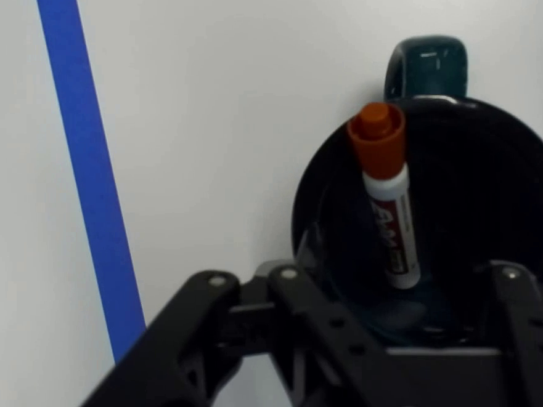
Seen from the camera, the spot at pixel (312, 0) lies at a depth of 25.2 cm.
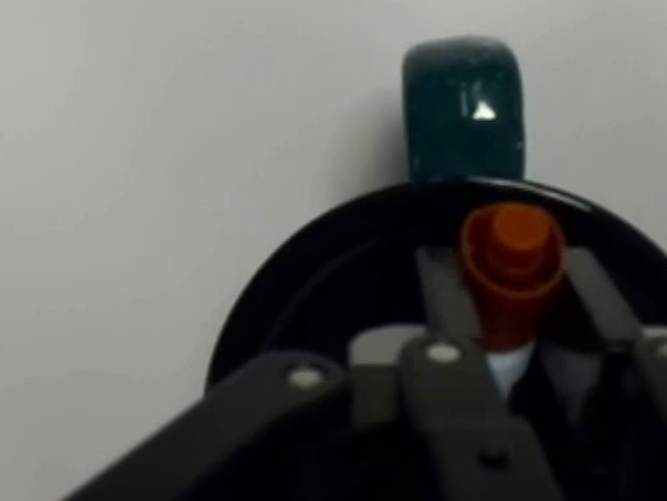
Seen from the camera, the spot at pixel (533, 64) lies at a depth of 26.8 cm.
